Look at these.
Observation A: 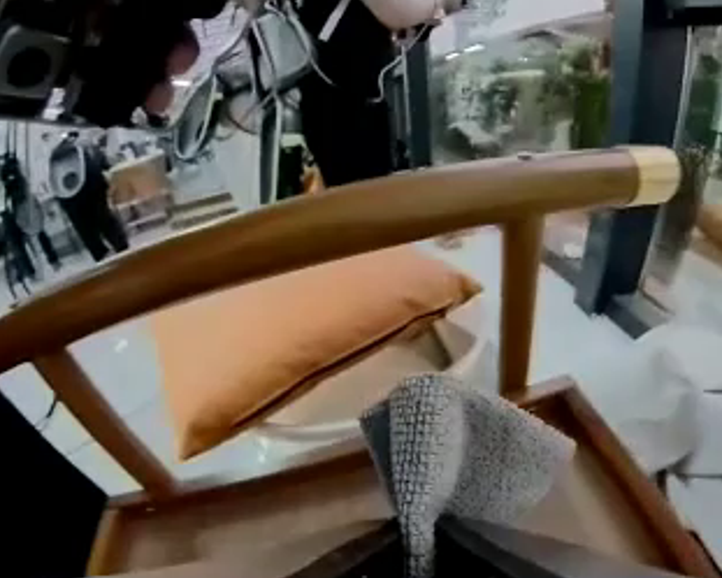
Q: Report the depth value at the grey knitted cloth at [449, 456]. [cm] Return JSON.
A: {"answer_cm": 9.7}
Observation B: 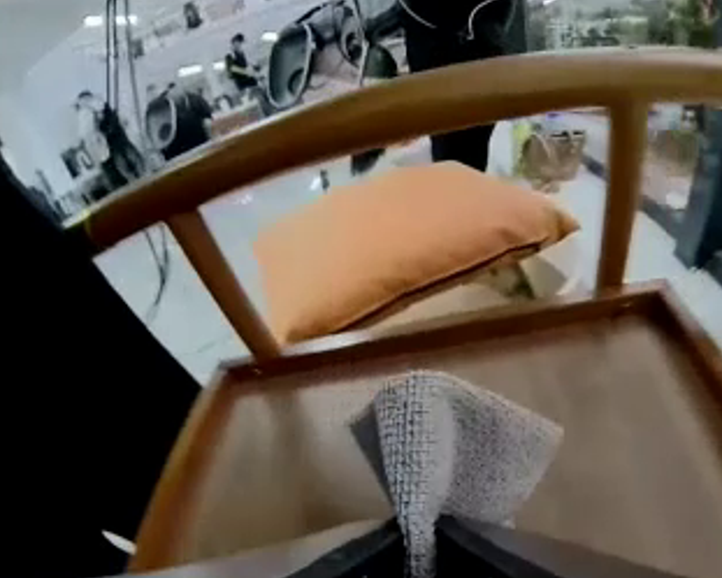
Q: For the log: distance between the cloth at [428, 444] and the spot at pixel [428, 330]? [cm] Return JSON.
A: {"answer_cm": 10.6}
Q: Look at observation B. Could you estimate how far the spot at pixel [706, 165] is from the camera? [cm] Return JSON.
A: {"answer_cm": 46.5}
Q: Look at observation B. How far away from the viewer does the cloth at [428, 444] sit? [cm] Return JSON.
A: {"answer_cm": 9.7}
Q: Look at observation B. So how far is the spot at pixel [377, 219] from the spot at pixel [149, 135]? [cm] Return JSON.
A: {"answer_cm": 392.5}
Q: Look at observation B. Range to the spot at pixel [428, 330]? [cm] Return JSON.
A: {"answer_cm": 19.9}
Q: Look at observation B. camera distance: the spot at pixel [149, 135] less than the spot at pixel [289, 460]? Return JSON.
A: {"answer": false}
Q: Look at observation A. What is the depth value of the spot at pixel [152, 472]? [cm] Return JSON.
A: {"answer_cm": 18.3}
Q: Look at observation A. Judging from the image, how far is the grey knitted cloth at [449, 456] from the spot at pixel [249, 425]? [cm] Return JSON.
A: {"answer_cm": 40.5}
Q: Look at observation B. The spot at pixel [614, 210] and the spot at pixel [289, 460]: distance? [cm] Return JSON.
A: {"answer_cm": 21.8}
